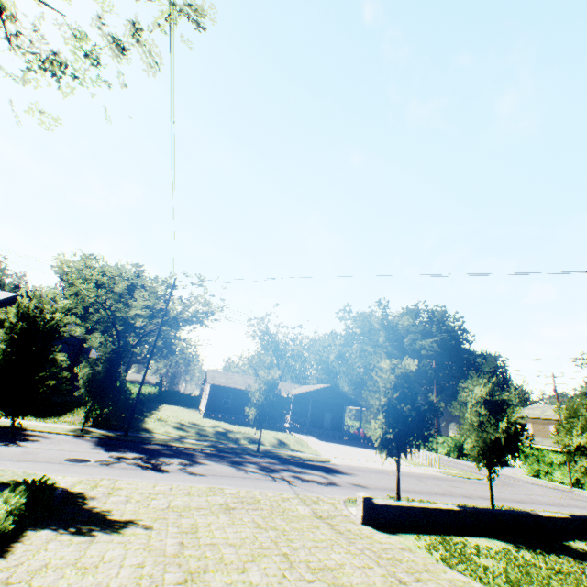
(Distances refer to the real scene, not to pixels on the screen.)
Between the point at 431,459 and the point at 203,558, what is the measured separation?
3237 centimetres

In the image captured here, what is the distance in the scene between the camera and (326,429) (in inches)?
1580

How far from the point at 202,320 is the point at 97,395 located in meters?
14.4

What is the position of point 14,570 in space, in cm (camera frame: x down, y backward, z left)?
(456, -482, 459)

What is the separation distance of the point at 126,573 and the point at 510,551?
40.3 ft

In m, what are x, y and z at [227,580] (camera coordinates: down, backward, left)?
(5.26, -5.39, 1.22)

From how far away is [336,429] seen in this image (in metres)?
43.2

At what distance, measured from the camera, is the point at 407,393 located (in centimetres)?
1472

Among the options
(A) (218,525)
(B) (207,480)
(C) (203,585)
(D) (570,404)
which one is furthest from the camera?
(D) (570,404)

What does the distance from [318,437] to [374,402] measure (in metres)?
23.4

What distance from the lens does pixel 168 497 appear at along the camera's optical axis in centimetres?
1033

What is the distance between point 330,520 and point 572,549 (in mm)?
10116

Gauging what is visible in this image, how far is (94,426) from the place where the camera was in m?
22.5

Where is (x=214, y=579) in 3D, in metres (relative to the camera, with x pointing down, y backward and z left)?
(5.23, -5.38, 1.45)

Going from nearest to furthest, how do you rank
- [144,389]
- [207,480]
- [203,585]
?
[203,585] → [207,480] → [144,389]

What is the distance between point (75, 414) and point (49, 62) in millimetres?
26384

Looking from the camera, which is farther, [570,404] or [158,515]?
[570,404]

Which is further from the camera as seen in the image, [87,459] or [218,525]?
[87,459]

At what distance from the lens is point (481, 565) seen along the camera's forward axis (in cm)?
848

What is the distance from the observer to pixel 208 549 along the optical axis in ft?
21.9

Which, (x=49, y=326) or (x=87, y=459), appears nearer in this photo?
(x=49, y=326)

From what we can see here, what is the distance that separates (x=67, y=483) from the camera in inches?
399

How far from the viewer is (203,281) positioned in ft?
86.3
